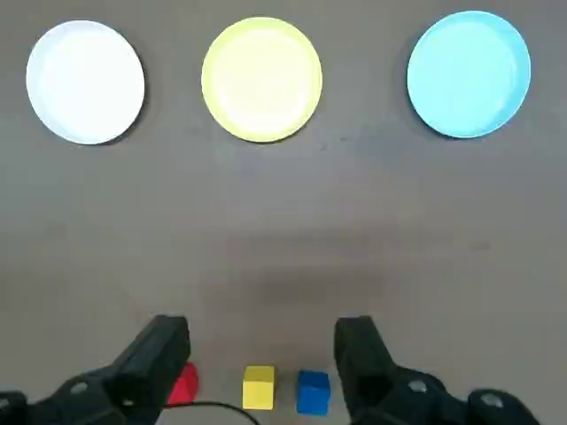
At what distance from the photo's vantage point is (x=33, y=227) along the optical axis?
57.5 centimetres

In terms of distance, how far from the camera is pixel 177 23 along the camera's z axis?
0.53 meters

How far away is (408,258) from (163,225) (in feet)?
1.35

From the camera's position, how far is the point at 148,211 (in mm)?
568

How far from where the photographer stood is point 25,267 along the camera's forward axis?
0.58 meters

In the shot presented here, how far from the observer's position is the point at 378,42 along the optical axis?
529 mm

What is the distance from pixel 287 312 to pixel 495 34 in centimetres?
55.0

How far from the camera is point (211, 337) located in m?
0.59

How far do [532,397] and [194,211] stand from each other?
26.51 inches

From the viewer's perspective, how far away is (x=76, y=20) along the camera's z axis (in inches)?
20.45

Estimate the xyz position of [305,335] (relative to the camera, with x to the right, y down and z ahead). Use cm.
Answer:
(3.3, 20.6, 59.1)

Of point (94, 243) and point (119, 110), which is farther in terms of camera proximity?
point (94, 243)

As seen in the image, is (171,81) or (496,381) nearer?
(171,81)

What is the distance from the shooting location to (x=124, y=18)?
531mm

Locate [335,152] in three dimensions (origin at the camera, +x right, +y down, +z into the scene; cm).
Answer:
(7.9, -10.2, 55.1)

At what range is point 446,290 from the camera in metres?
0.58

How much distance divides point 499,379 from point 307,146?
526 mm

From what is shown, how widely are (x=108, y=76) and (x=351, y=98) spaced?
1.265 ft

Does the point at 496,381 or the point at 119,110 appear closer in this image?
the point at 119,110

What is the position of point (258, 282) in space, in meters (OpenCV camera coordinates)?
(-0.047, 0.111, 0.580)

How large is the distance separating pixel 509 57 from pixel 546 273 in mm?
355
